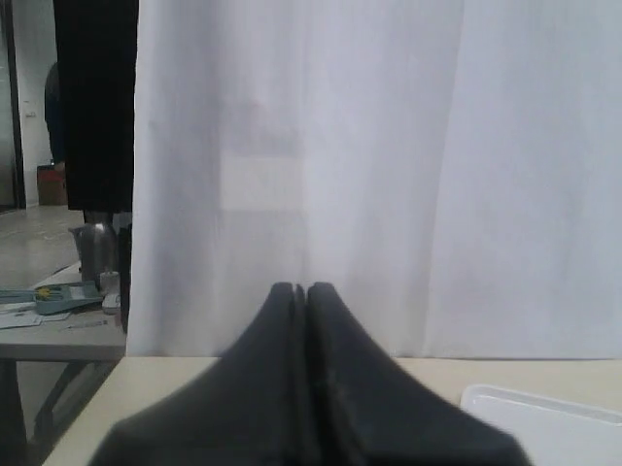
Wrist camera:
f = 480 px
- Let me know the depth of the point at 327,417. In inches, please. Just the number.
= 2.5
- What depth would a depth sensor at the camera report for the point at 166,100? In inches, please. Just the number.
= 23.8
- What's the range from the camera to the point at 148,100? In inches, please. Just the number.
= 23.8
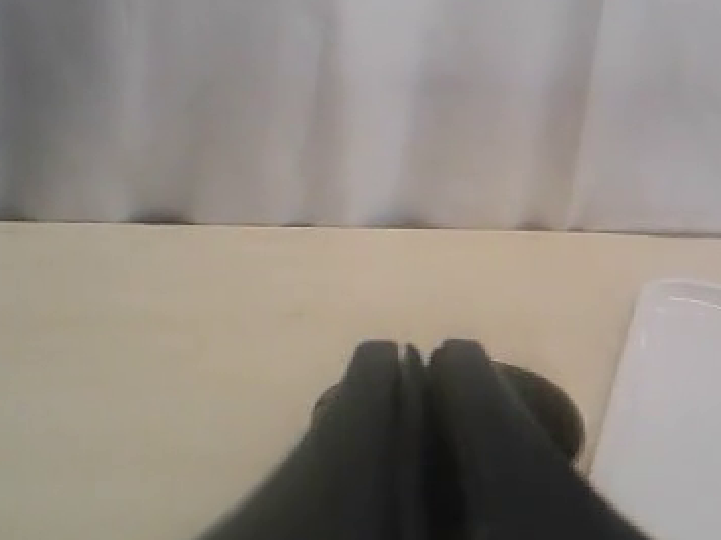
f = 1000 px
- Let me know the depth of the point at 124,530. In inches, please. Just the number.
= 15.7
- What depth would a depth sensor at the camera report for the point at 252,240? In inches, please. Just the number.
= 23.8
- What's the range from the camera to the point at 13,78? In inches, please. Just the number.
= 22.3
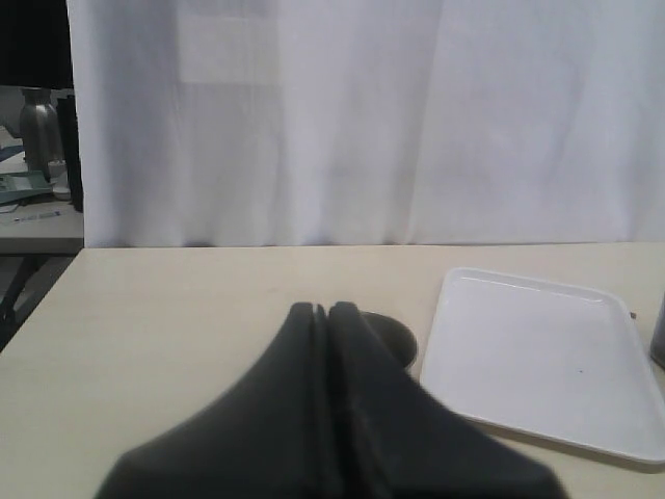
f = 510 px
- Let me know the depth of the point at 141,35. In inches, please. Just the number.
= 22.7
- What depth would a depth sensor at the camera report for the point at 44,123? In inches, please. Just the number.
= 41.8
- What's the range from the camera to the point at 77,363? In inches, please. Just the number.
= 18.1
